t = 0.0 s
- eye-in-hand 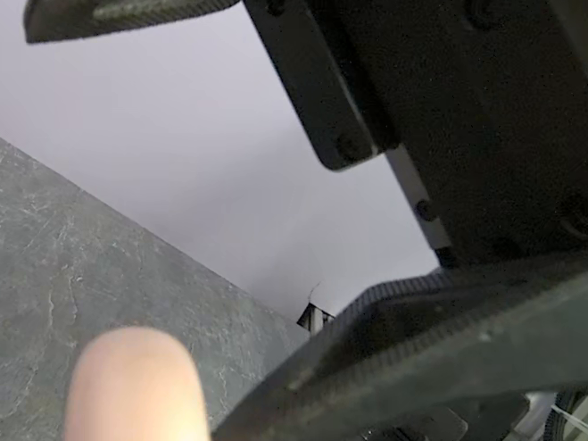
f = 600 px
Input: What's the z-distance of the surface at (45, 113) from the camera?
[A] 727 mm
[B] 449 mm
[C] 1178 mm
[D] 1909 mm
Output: [A] 727 mm
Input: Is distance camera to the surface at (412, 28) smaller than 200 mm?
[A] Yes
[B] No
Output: [A] Yes
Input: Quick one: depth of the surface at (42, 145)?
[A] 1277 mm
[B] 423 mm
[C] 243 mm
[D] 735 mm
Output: [D] 735 mm
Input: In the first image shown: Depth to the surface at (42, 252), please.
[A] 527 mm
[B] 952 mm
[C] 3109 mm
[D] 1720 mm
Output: [A] 527 mm
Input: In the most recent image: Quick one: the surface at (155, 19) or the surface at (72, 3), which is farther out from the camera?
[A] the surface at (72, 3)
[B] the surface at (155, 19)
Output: [B] the surface at (155, 19)
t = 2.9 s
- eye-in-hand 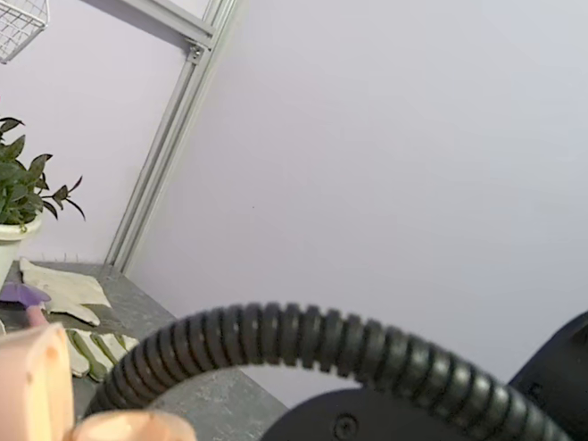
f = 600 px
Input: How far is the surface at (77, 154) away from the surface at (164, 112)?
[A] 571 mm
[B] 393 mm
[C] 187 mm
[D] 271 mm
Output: [C] 187 mm
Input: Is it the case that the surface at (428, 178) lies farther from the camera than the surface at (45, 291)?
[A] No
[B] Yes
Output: [B] Yes
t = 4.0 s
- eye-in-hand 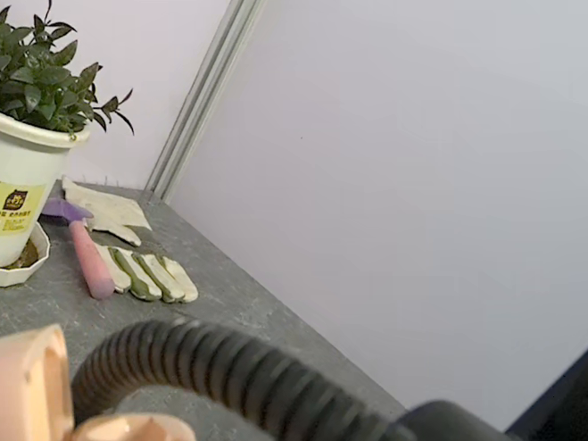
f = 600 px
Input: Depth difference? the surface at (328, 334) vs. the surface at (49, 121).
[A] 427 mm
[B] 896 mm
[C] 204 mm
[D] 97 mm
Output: [A] 427 mm
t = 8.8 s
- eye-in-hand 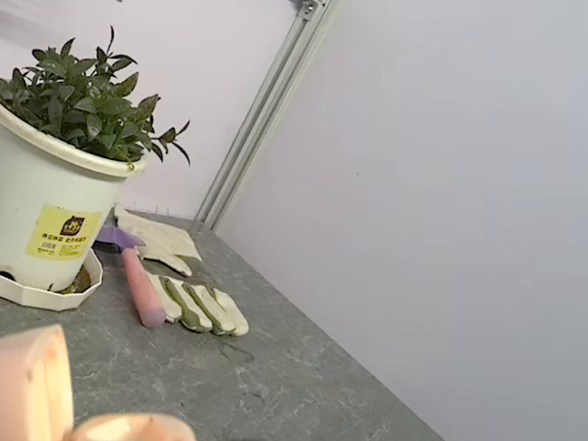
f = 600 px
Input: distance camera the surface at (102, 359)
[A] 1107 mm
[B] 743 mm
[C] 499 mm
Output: [C] 499 mm
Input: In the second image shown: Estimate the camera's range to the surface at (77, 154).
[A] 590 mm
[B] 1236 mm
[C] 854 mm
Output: [C] 854 mm
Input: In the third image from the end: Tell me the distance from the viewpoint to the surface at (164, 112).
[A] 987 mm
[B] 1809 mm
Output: [A] 987 mm
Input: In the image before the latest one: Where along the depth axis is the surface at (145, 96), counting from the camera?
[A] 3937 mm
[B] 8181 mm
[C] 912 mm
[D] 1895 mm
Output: [C] 912 mm
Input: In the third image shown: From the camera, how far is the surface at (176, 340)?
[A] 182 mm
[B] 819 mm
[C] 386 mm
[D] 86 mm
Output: [D] 86 mm
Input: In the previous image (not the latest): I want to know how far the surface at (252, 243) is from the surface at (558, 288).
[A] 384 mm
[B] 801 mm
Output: [A] 384 mm
